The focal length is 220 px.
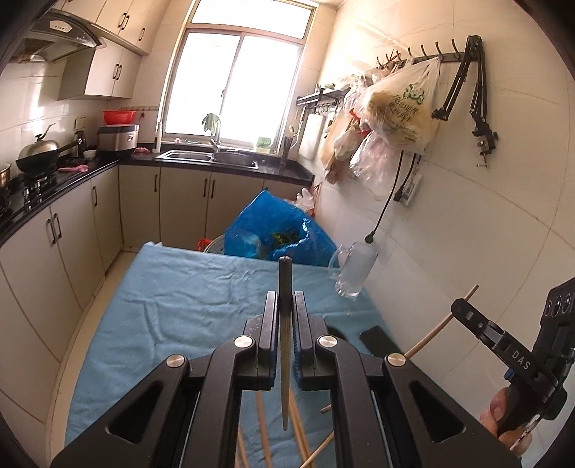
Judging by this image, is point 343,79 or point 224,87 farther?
point 224,87

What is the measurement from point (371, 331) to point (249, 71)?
2.125 meters

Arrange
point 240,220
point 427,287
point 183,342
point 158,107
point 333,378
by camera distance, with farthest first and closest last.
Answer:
point 158,107 → point 240,220 → point 427,287 → point 183,342 → point 333,378

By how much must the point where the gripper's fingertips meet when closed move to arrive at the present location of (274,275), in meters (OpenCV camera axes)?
(-0.033, 0.065, 0.500)

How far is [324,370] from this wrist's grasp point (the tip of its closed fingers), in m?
0.065

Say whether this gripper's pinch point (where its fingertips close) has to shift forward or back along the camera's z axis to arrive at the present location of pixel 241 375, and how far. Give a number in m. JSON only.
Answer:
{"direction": "back", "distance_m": 0.064}

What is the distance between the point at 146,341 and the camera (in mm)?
331

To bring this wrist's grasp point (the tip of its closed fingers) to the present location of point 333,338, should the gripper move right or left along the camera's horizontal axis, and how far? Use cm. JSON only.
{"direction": "right", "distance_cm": 1.9}

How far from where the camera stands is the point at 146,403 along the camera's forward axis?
4.6cm

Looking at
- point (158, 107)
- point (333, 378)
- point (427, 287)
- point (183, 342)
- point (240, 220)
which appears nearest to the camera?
point (333, 378)

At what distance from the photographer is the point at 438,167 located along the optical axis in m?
0.528

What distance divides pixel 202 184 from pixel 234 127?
78.3cm

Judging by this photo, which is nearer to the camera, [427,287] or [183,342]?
[183,342]

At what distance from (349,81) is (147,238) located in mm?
1723

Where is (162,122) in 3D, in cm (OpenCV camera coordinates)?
(-114.6, -109.3, 160.3)

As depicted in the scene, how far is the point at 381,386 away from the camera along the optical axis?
0.200 ft

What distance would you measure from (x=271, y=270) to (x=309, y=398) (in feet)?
1.277

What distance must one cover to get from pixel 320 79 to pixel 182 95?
126.8 cm

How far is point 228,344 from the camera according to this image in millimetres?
77

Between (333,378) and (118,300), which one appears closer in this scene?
(333,378)

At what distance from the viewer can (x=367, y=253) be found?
590 mm

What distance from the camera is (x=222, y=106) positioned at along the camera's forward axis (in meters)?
1.680

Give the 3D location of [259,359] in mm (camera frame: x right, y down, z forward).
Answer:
(-10, 44, 74)

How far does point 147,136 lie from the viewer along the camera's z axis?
5.085ft

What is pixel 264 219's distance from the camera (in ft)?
2.948

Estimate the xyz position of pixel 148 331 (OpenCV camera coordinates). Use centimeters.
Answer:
(-27.3, 18.1, 35.1)

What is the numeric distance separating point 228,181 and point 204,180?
6.60 inches
